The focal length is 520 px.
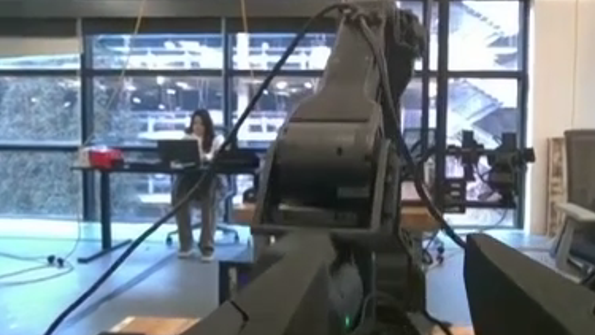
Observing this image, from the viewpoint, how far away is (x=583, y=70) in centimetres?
397.8

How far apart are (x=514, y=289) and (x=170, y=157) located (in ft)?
13.55

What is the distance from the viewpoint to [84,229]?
4.79 meters

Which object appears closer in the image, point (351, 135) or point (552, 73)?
point (351, 135)

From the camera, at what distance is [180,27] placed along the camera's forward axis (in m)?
4.70

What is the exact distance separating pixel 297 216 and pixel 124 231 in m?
4.64

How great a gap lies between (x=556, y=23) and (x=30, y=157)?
15.666 ft

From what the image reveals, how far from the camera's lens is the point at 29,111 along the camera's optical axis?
4919mm

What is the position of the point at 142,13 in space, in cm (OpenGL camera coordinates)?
(-135.7, 136.1, -467.6)

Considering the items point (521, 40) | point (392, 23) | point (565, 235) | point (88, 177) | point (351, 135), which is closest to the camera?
point (351, 135)

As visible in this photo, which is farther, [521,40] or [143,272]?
[521,40]

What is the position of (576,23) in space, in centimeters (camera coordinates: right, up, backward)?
(230.2, 119.3, -397.3)

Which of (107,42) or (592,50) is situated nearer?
(592,50)

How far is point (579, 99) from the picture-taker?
4.00m

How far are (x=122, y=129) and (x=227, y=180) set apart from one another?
1327 mm

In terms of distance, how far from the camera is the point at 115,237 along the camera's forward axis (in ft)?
15.30

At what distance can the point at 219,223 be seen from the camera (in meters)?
4.25

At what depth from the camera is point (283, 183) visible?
0.32m

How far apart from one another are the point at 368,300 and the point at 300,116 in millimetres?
129

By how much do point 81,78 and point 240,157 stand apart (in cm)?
189.9

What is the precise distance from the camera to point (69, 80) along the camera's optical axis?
485.6 cm

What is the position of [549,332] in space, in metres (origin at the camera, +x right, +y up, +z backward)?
(0.035, -0.023, -0.067)

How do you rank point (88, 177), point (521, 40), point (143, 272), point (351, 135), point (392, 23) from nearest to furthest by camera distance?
point (351, 135)
point (392, 23)
point (143, 272)
point (521, 40)
point (88, 177)
